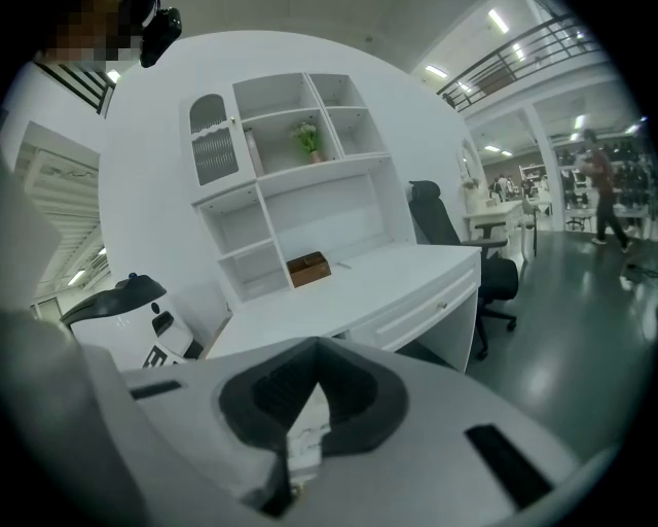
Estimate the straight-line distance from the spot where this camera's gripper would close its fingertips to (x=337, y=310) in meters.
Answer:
0.307

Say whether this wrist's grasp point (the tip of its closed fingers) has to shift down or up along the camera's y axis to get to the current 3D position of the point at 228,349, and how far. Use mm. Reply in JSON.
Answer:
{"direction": "down", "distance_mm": 180}

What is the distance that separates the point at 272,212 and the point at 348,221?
1.454ft

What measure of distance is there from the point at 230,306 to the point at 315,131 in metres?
0.935

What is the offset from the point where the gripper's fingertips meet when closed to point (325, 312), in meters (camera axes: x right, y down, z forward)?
(0.009, 0.081, 0.307)

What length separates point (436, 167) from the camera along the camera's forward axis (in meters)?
1.074

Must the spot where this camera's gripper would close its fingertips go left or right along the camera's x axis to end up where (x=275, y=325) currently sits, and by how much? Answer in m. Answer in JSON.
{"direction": "left", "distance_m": 0.137}

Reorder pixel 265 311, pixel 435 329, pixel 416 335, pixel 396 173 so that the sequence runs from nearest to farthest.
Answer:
pixel 416 335 < pixel 265 311 < pixel 396 173 < pixel 435 329

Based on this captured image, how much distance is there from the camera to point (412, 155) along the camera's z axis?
992 mm

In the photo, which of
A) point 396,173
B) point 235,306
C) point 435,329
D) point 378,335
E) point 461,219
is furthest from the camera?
point 461,219

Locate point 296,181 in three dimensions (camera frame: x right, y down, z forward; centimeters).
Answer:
(-14.1, -40.9, 71.9)

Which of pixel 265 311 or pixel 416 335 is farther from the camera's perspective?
pixel 265 311

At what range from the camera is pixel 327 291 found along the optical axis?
0.552 m

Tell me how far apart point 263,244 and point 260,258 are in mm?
242

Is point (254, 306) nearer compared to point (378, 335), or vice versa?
point (378, 335)

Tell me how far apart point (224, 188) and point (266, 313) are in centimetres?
50.7

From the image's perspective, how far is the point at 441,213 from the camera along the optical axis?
3.362 feet

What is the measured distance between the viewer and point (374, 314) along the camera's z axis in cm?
34.7

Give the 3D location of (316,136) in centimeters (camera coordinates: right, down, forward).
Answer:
(-4.5, -66.4, 67.9)

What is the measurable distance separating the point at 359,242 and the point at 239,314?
2.490ft

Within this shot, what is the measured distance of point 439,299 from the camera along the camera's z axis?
406 mm

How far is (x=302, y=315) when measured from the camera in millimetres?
435

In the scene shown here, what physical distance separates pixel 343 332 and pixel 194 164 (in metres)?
0.833

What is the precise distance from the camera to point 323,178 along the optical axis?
79.5cm

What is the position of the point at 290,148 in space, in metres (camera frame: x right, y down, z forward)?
(-0.195, -0.653, 0.756)

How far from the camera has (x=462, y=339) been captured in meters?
0.608

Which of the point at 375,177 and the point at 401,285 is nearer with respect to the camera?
the point at 401,285
